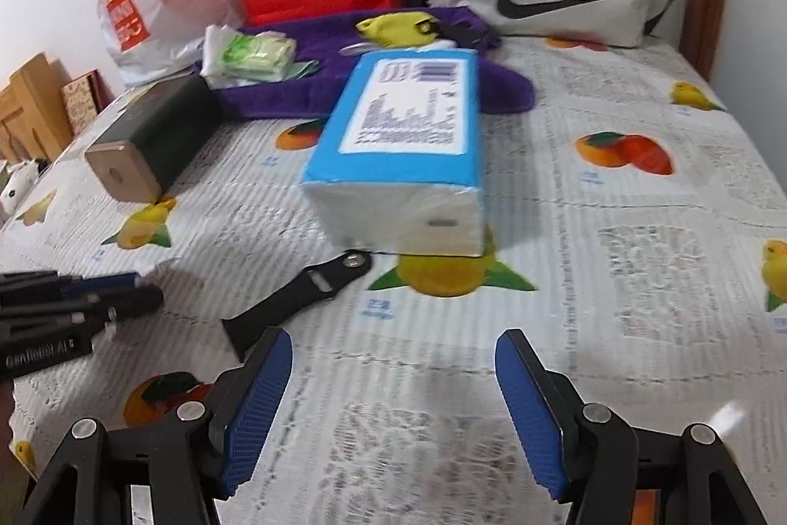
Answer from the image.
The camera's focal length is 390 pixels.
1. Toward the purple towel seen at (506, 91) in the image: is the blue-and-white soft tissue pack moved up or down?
up
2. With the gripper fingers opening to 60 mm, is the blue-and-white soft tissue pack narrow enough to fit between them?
no
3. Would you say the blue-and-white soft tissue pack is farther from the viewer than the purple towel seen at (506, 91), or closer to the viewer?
closer
